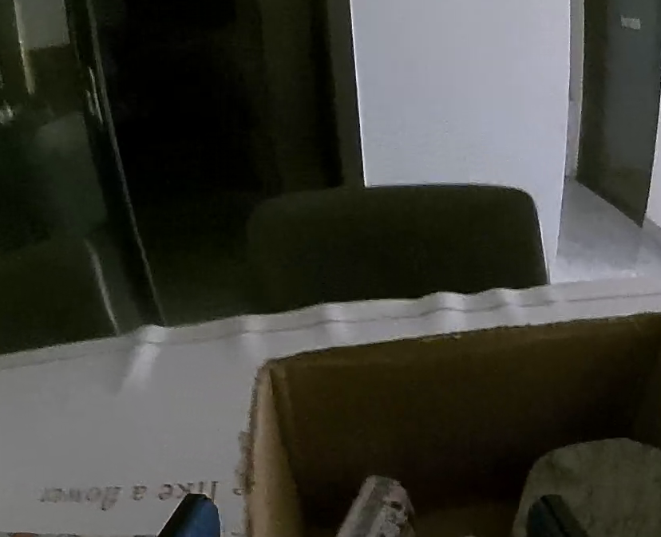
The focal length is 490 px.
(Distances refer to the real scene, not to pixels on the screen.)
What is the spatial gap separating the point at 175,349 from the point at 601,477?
45.1 centimetres

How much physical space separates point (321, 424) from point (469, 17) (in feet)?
4.03

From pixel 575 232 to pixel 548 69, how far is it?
60.34 inches

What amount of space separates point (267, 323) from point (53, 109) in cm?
125.3

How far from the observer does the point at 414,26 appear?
116.2 centimetres

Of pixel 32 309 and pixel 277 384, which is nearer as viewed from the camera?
pixel 277 384

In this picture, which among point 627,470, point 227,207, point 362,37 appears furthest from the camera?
point 227,207

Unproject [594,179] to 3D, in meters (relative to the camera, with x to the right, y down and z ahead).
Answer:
(1.856, -0.721, 3.151)

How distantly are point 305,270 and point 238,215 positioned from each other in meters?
1.02

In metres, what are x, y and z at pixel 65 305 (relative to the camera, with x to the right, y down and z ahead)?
(-0.364, 0.033, 0.605)

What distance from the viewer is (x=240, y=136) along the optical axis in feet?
4.77

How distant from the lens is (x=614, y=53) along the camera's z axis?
8.643 feet

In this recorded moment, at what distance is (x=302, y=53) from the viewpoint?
1.33 m

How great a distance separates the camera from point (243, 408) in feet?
1.41

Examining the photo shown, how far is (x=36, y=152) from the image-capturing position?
1376mm

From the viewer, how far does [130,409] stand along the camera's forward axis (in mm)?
447

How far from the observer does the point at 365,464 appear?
267 mm

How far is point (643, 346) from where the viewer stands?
0.24m

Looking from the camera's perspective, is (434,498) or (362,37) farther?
(362,37)

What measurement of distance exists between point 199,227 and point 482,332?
4.693 feet

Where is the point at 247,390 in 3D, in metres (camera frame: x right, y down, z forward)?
(-0.080, 0.114, 0.453)

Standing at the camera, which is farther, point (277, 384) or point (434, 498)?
point (434, 498)

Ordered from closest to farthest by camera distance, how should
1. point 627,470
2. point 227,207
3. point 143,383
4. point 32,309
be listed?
point 627,470
point 143,383
point 32,309
point 227,207
